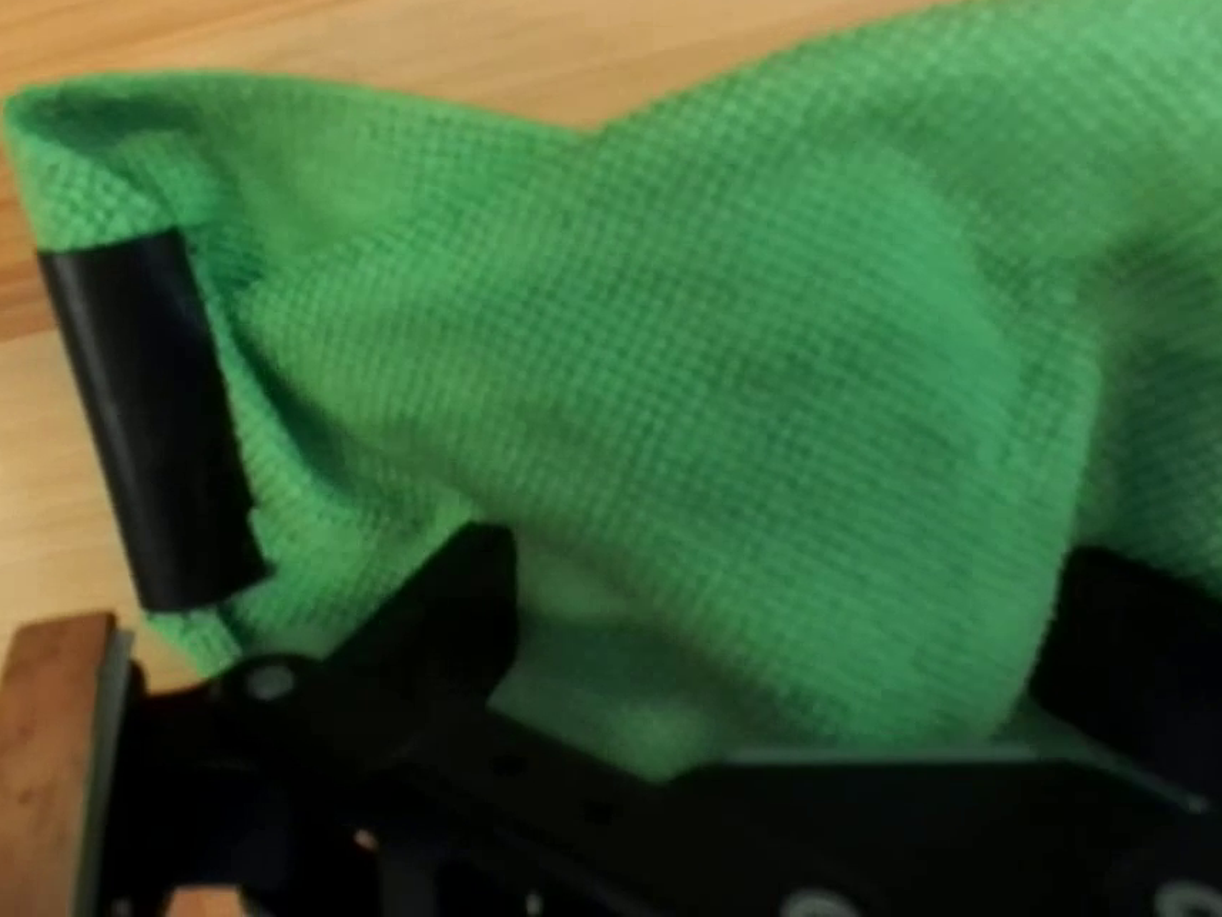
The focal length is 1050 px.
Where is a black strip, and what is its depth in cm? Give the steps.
Position in the image: (156, 419)
Edge pixels: (108, 245), (215, 603)
Span in pixels = √((215 − 108)² + (603 − 245)²) = 374 px
True span ≈ 5.1 cm
Distance from the camera = focal length × true span / span in pixels = 1050 × 5.1 / 374 = 14.3 cm
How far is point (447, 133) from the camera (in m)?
0.14
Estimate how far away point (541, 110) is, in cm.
15.0
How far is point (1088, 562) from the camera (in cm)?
14.3
